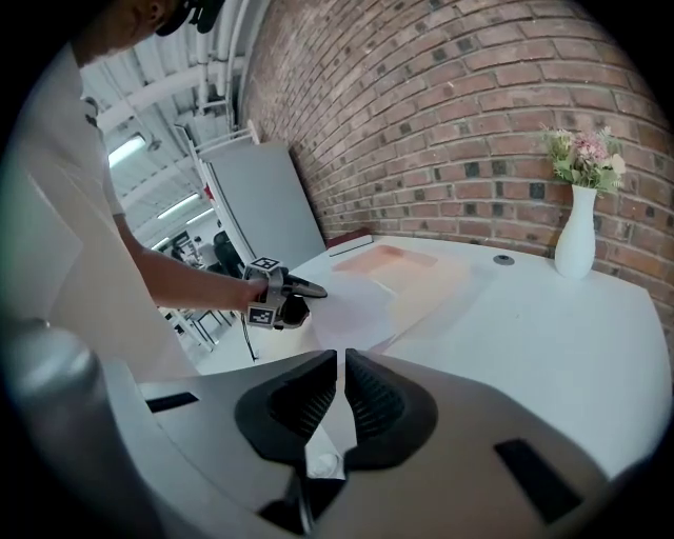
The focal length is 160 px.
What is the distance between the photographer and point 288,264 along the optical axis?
45.22 inches

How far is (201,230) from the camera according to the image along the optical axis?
3.701 meters

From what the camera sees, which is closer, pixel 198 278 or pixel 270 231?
pixel 198 278

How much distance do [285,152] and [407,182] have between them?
3.054 ft

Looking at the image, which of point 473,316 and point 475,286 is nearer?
point 473,316

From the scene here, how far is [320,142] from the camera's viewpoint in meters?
0.776

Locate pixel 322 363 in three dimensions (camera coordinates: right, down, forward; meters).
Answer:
(-0.009, 0.056, 0.087)

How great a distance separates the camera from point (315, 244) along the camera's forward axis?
124.4cm

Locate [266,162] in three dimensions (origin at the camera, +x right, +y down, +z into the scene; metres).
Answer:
(-0.489, -0.738, 0.920)

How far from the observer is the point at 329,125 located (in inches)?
25.90

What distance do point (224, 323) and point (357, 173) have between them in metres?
2.663

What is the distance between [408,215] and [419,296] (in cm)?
41.3

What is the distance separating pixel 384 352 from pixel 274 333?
0.302 m

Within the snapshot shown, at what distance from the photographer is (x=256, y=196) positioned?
0.934m

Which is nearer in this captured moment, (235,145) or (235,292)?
(235,292)

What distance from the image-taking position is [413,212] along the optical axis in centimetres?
59.1

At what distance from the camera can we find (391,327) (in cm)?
30.2
